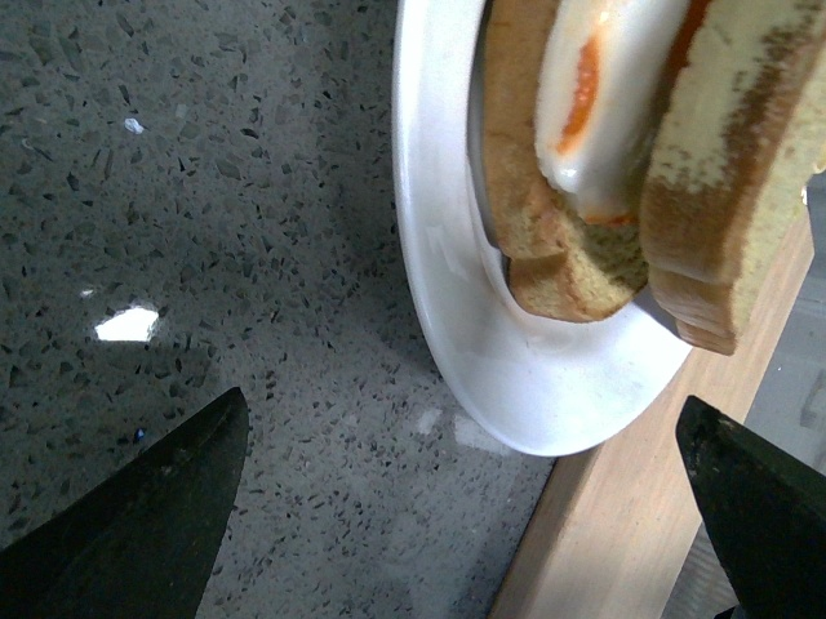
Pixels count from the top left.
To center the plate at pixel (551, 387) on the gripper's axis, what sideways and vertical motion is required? Right 0.032 m, down 0.029 m.
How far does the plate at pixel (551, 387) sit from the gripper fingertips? 0.062 m.
